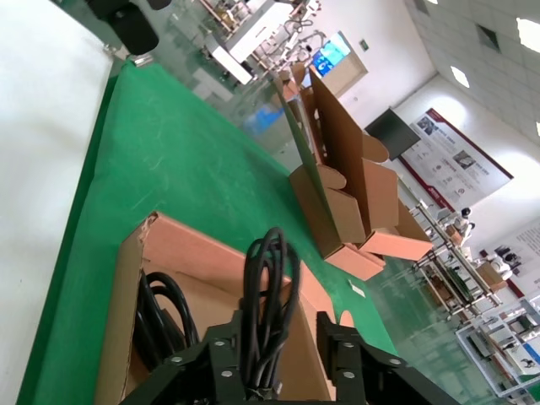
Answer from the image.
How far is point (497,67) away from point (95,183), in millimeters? 5190 millimeters
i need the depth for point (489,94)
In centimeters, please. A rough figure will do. 465 centimeters
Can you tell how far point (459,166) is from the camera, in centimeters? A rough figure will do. 453 centimeters
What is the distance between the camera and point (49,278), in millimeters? 206 millimeters
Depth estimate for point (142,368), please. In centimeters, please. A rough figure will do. 20 centimeters
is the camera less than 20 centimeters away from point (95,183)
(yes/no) no
